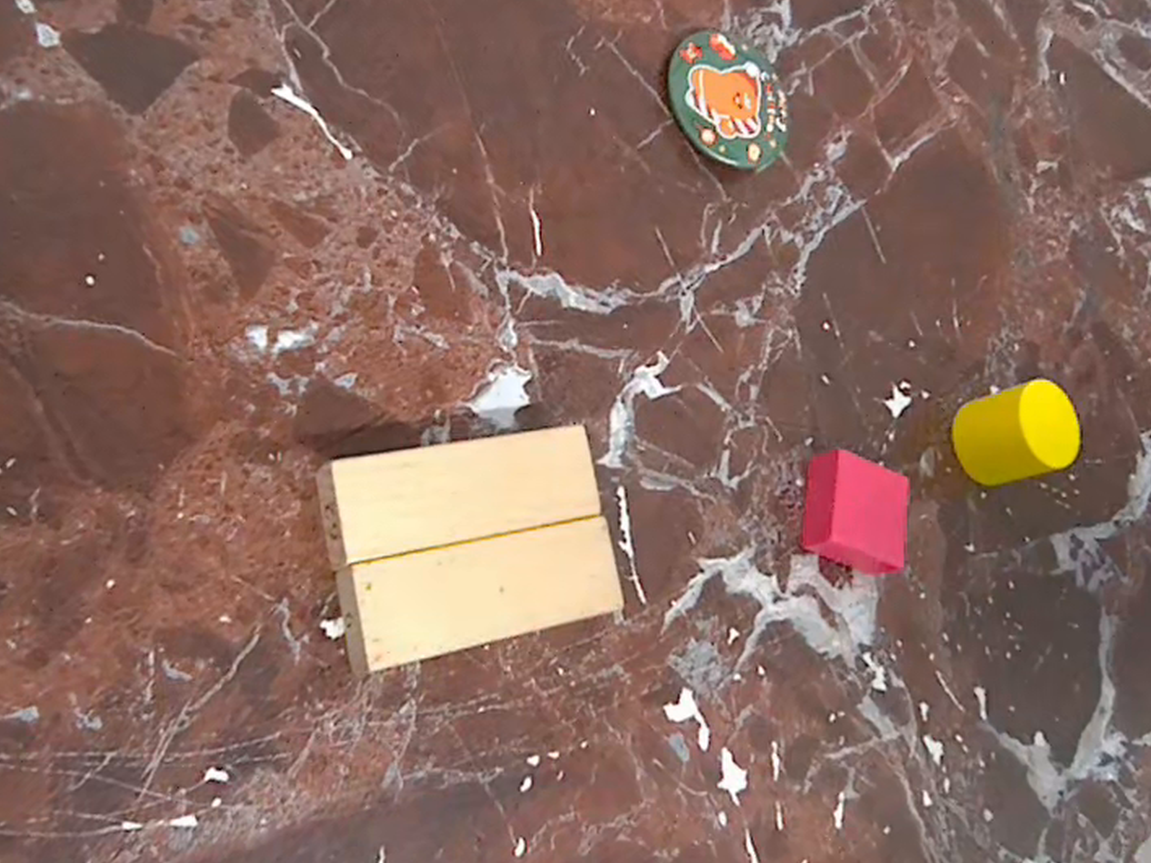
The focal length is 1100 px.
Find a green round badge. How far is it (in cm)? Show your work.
Position in the image: (727, 96)
Opposite edges: (728, 38), (728, 166)
Apparent size = 166 - 38 = 128 px
True size ~ 4.6 cm
Distance = focal length * true size / apparent size = 1100 * 4.6 / 128 = 39.5 cm
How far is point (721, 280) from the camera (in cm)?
36.8
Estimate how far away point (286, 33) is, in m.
0.314
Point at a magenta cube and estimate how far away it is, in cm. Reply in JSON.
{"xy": [857, 496], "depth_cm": 35.3}
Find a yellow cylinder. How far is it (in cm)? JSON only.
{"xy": [1020, 429], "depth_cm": 37.5}
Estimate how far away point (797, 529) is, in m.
0.357
